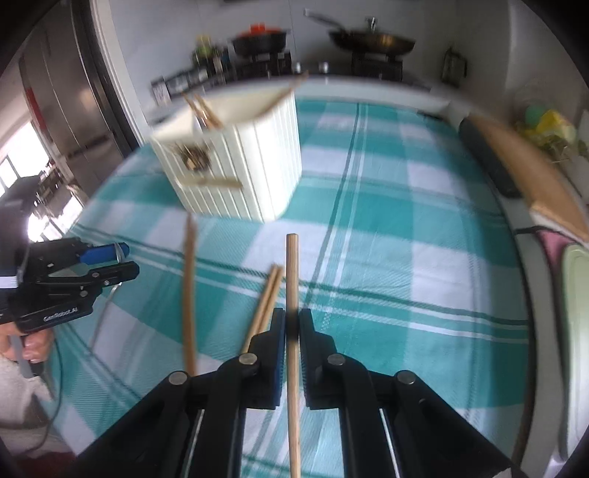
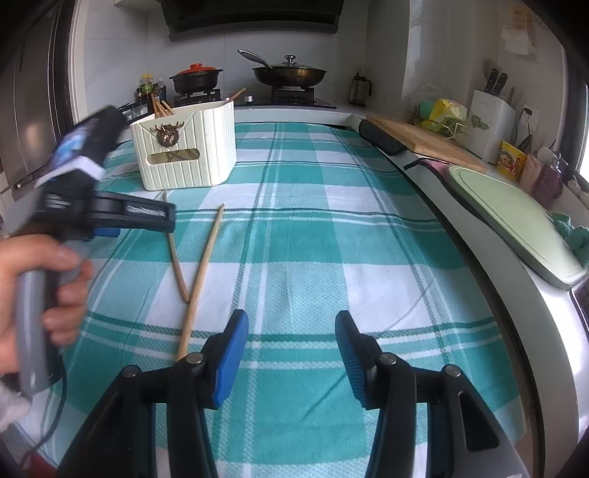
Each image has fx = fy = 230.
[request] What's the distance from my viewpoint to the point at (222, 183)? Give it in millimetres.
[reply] 349 mm
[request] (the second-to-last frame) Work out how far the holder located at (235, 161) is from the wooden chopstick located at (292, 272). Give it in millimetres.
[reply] 130 mm
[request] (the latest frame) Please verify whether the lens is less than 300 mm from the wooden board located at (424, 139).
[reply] no
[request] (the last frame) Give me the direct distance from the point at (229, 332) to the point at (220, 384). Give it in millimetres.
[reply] 30 mm
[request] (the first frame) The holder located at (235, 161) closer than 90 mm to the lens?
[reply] no
